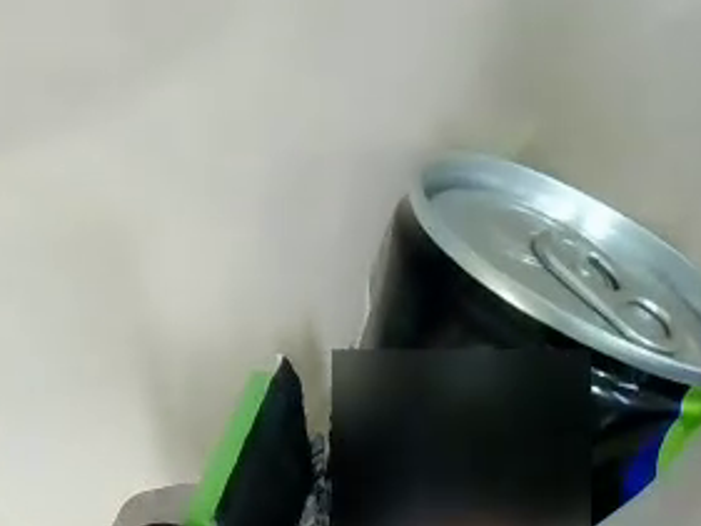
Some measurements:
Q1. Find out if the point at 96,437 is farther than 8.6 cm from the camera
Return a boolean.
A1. true

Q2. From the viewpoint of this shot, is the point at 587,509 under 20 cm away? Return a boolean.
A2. true

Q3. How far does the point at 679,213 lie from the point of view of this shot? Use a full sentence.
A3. The estimated depth of the point at 679,213 from the camera is 13 cm.

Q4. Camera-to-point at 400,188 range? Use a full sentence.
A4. Seen from the camera, the point at 400,188 lies at a depth of 15 cm.

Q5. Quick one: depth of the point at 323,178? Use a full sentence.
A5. In camera coordinates, the point at 323,178 has a depth of 15 cm.

